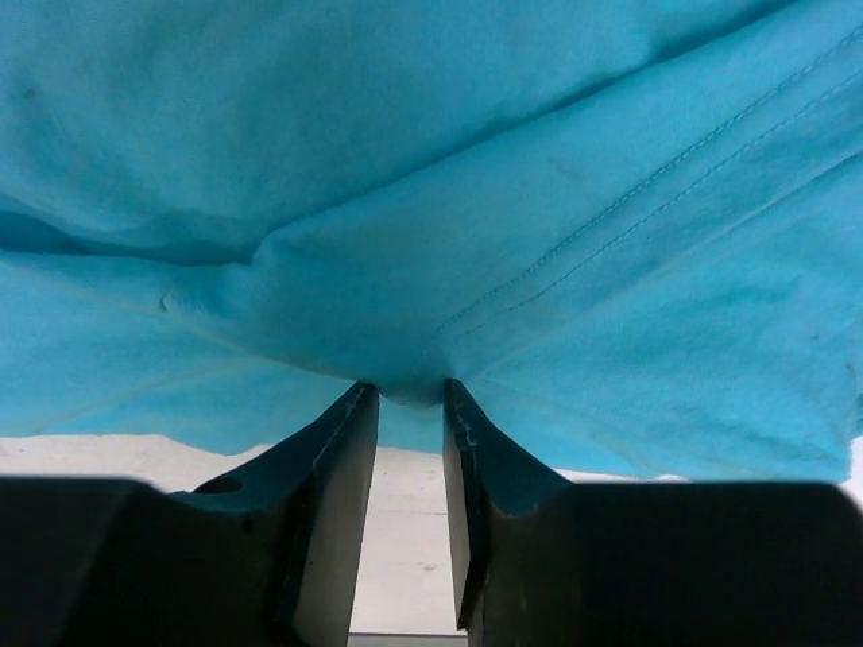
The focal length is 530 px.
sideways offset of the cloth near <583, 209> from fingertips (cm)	4.1 right
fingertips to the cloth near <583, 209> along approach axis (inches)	0.7
